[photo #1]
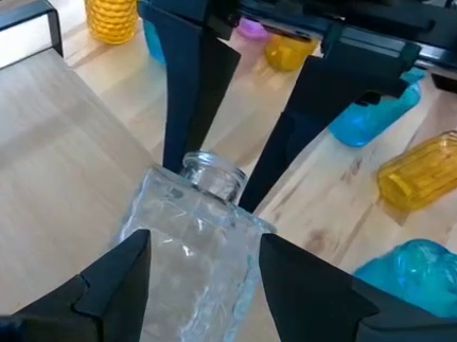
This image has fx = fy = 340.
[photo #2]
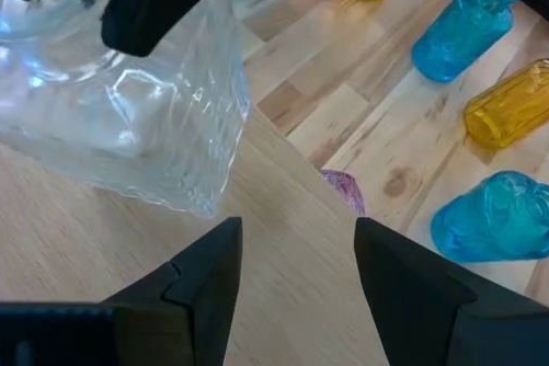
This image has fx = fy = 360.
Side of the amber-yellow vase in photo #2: right.
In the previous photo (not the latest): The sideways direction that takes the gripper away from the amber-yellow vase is right.
